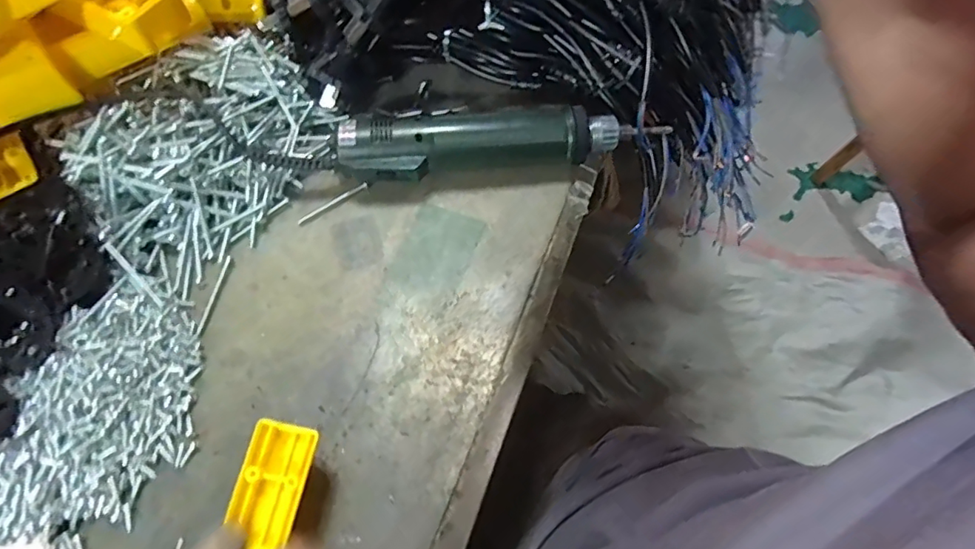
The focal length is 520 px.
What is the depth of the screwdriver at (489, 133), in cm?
38.7
